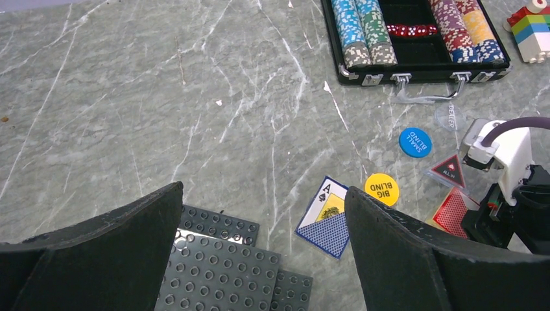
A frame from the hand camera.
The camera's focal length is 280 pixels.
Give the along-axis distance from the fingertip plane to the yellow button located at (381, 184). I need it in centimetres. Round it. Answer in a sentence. To be level with the yellow button located at (381, 184), the gripper must still advance 14 cm.
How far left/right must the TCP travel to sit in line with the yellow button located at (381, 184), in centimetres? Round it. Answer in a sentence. With respect to the gripper tips, the lateral displacement of the yellow button located at (381, 184) is 16 cm right.
